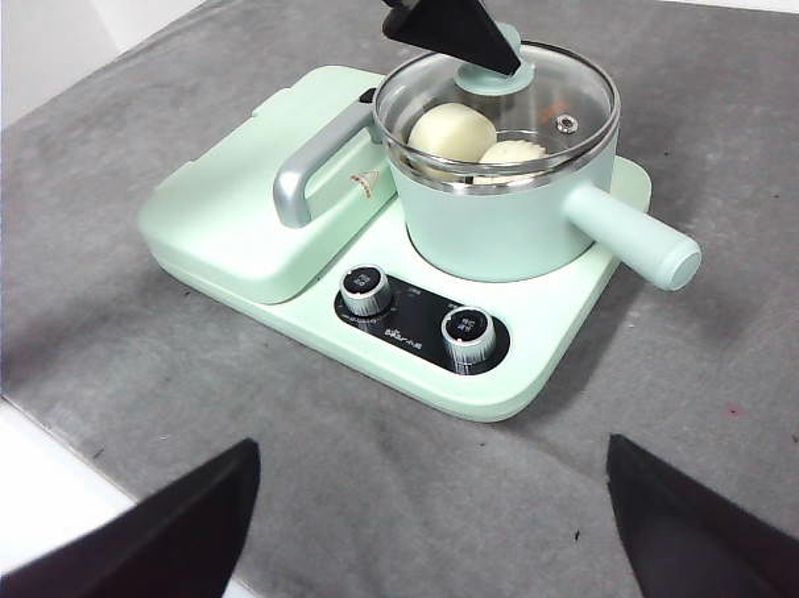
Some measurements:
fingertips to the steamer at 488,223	26.3 centimetres
